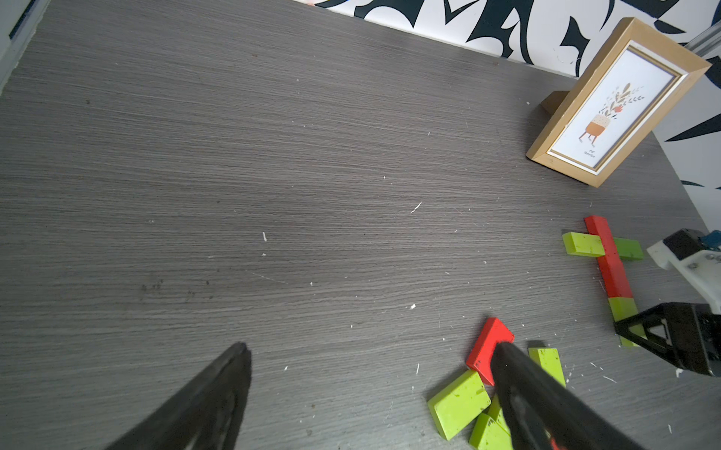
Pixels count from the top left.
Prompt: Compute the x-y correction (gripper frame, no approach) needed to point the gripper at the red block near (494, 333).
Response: Right: 14.2 cm, down: 14.9 cm

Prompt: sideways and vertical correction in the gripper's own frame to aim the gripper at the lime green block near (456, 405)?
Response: Right: 8.7 cm, down: 17.6 cm

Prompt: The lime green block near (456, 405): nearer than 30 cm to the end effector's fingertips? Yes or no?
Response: Yes

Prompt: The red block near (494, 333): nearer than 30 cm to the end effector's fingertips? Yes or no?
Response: Yes

